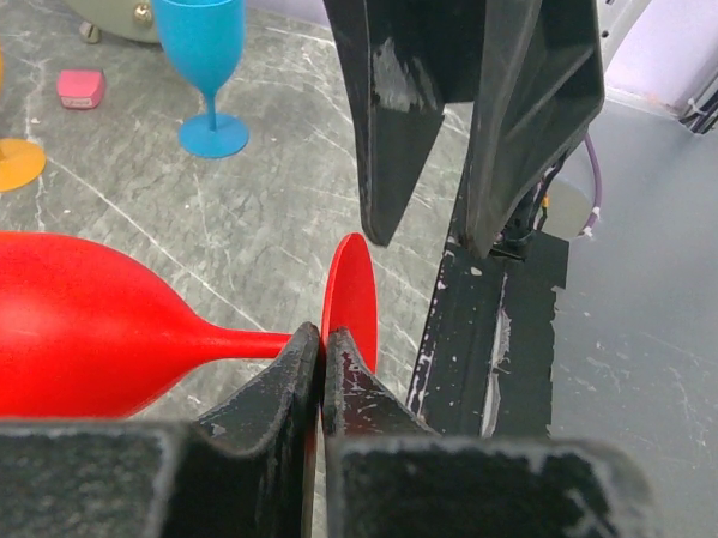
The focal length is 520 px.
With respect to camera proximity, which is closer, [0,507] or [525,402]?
[0,507]

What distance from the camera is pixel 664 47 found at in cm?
69.7

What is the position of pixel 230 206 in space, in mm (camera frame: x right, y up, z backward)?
(-126, 61, -506)

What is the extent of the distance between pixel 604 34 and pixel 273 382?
0.46 m

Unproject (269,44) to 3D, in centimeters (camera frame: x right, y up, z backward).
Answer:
(-12.0, 29.9, -68.6)

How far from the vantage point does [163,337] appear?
170mm

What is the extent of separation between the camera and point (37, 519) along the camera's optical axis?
0.03 metres

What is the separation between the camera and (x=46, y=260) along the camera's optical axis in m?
0.17

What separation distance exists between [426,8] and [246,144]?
1.320 ft

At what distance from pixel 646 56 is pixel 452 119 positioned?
301mm

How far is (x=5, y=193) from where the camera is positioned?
18.61 inches

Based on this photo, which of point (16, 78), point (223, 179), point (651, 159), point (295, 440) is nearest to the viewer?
point (295, 440)

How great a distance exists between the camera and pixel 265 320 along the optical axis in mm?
436

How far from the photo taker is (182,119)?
57.3 cm

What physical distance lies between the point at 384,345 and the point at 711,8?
23.98 inches

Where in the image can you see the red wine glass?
(22,322)

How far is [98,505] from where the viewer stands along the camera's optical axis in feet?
0.10

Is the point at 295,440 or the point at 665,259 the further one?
the point at 665,259
